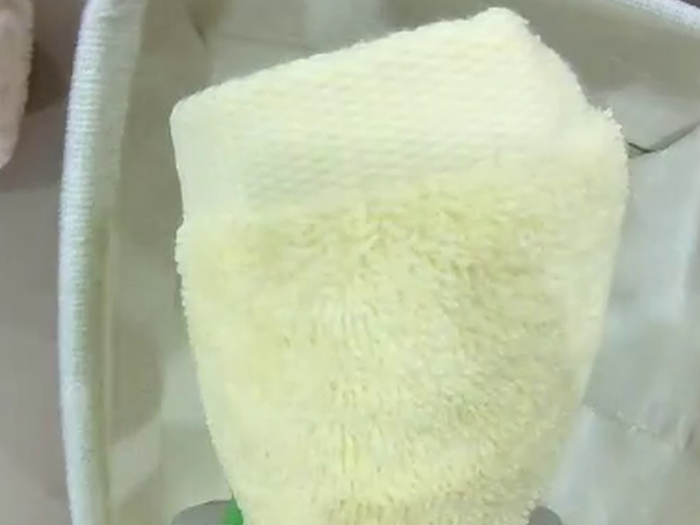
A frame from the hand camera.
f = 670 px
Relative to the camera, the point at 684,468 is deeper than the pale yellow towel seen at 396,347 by 14 centimetres.
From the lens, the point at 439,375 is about 9 centimetres away.
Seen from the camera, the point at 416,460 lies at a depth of 10 centimetres.
